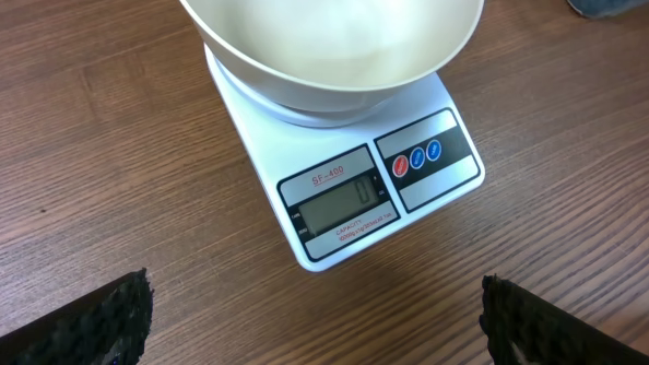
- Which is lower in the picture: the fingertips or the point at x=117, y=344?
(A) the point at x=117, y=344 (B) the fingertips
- (A) the point at x=117, y=344
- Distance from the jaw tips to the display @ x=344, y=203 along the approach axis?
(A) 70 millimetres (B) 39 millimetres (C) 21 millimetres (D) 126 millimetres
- (D) 126 millimetres
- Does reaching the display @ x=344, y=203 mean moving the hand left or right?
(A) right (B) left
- (A) right
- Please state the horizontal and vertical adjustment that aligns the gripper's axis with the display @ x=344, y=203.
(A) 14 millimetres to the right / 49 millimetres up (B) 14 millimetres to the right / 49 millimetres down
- (B) 14 millimetres to the right / 49 millimetres down
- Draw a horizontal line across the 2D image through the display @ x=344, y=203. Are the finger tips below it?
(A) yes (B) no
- (A) yes
